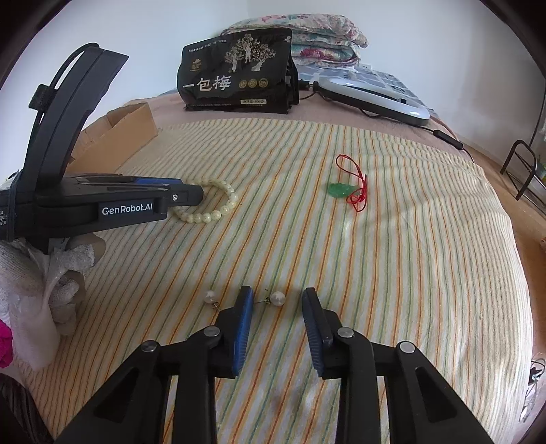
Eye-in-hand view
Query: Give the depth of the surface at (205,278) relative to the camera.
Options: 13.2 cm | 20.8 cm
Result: 13.2 cm
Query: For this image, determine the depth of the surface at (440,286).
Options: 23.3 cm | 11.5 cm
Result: 11.5 cm
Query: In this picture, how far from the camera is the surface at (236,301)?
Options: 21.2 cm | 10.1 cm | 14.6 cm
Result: 10.1 cm
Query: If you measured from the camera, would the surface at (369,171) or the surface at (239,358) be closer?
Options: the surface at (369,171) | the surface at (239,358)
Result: the surface at (239,358)
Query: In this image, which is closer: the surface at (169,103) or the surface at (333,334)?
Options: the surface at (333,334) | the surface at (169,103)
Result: the surface at (333,334)
